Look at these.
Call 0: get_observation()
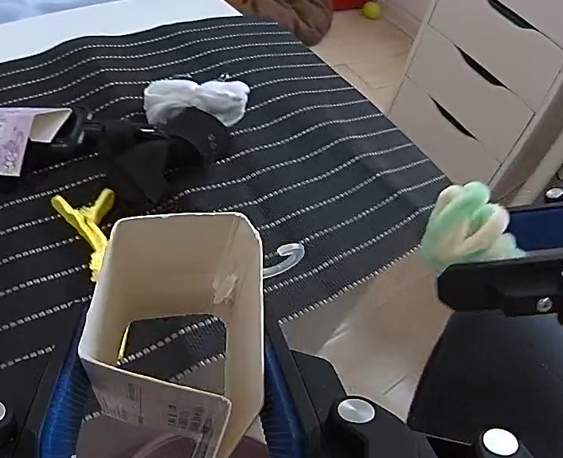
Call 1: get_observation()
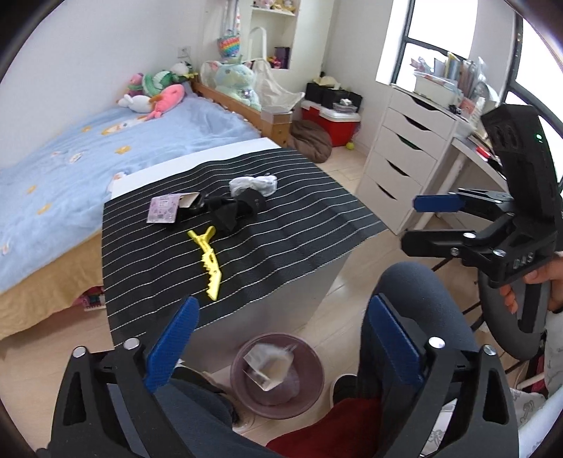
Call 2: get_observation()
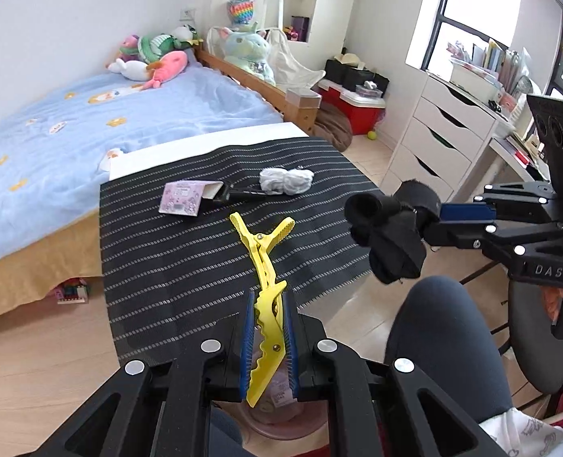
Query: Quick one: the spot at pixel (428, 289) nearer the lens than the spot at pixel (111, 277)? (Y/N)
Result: N
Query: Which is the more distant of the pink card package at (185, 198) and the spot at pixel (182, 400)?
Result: pink card package at (185, 198)
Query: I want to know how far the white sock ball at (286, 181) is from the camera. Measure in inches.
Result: 12.8
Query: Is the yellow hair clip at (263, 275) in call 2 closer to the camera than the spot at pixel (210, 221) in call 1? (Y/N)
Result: Y
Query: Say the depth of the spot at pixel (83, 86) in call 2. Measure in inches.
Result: 33.1
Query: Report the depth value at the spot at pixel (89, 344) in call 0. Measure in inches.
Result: 3.8
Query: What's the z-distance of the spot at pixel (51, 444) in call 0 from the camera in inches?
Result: 2.8
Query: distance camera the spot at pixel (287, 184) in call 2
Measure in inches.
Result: 12.9
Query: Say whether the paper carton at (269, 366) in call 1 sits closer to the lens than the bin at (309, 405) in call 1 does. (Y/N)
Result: N
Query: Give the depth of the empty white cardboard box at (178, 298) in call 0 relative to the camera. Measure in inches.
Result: 5.1
